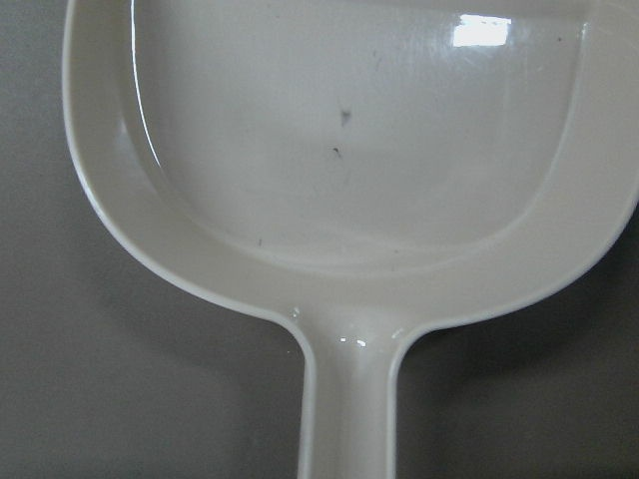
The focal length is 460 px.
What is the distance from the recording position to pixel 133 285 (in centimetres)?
21.0

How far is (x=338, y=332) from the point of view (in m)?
0.198

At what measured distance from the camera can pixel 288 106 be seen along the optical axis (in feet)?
0.694

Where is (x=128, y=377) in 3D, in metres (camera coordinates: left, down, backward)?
(0.086, 0.061, -0.209)

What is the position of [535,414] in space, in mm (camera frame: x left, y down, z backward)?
(-99, 79, -213)

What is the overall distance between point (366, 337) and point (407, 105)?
0.107 metres

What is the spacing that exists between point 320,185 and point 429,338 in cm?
8.6

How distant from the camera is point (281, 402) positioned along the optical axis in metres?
0.210

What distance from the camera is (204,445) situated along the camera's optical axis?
20.9 centimetres

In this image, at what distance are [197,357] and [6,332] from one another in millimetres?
86

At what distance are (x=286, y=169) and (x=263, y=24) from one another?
0.067 metres

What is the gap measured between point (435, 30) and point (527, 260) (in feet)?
0.371

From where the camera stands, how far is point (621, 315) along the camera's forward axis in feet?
0.706

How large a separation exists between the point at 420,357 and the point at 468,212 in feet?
0.230

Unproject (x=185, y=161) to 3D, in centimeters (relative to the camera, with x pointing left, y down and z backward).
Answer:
(6.1, -3.7, -20.9)

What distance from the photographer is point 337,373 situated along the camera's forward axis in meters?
0.197

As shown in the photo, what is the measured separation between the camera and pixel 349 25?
0.213m

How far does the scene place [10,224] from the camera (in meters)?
0.209
